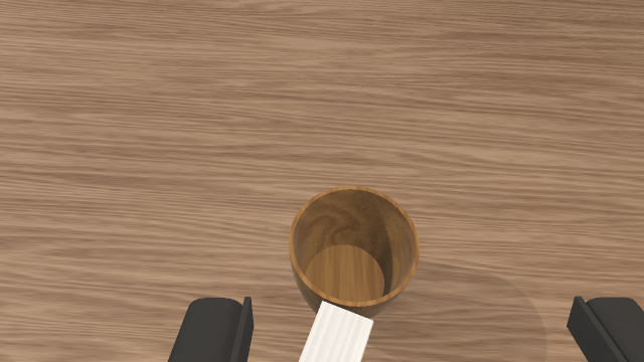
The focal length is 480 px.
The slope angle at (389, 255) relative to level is 81 degrees.
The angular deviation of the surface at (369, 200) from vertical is 2 degrees.
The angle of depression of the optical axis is 58 degrees.
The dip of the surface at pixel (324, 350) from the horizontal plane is 0 degrees.
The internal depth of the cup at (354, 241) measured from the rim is 60 millimetres.
